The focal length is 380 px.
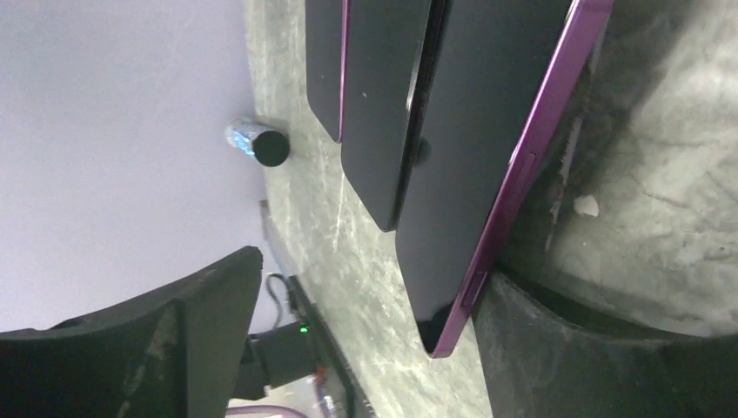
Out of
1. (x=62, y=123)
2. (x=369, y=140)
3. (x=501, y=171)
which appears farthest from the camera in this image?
(x=62, y=123)

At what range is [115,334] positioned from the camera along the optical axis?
2.67 inches

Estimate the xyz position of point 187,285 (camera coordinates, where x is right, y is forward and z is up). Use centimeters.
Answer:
(-5.1, 10.2, -2.1)

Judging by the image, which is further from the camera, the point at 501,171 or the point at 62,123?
the point at 62,123

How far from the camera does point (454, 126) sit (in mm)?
128

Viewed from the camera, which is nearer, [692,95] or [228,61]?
[692,95]

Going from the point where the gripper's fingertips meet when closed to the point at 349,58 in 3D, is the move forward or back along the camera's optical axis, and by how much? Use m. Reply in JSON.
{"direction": "forward", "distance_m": 0.052}

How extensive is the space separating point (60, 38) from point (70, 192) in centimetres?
20.2

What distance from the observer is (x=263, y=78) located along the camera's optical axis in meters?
0.452

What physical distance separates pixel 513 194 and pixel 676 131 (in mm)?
38

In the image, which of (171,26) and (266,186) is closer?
(171,26)

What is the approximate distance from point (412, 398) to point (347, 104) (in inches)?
7.32

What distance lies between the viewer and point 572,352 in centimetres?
6.7

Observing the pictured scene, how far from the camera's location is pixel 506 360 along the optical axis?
0.101 metres

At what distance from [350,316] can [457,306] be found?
0.209 metres

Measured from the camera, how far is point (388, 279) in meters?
0.235

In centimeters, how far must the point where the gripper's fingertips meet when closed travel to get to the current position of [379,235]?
8.6

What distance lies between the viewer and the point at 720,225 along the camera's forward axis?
3.03 inches

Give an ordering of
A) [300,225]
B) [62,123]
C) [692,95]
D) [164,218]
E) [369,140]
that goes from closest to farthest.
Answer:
[692,95] < [369,140] < [300,225] < [62,123] < [164,218]

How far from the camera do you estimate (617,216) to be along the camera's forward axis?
9.6 cm

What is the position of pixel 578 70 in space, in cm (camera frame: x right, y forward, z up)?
(4.5, 8.2, 3.0)

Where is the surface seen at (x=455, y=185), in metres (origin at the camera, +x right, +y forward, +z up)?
(0.027, 0.130, 0.007)

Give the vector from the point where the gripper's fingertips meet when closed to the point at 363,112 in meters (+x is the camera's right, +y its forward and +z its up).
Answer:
(-0.001, 0.051, 0.069)

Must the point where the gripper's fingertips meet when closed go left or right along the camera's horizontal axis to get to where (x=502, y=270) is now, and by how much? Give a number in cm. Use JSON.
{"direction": "right", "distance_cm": 4.5}

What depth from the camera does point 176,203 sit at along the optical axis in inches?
23.36

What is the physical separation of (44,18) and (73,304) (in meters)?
0.408

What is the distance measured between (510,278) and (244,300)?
8.9cm
